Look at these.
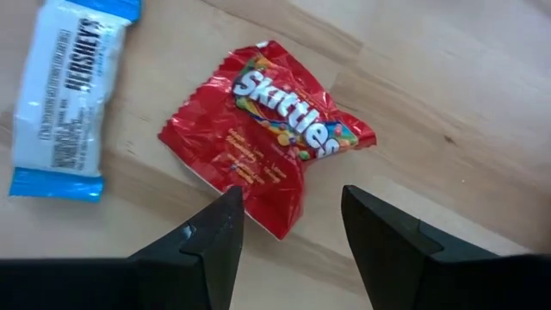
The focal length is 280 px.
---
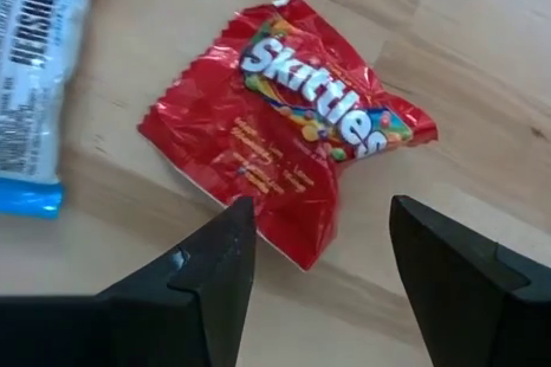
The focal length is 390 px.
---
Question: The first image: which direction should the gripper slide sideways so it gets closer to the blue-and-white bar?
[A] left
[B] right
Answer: A

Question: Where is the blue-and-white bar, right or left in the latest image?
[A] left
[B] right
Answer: A

